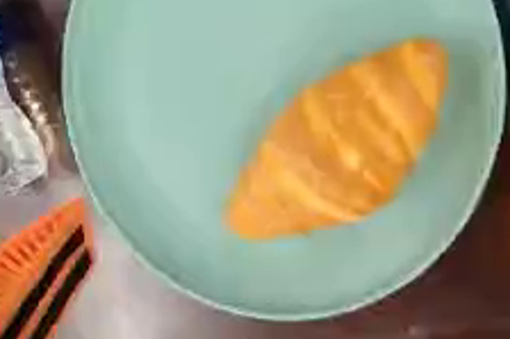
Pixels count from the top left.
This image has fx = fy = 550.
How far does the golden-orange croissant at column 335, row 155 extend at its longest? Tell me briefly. Approximately 11.8 cm.
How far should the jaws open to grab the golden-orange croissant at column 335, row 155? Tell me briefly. 6.4 cm, roughly.
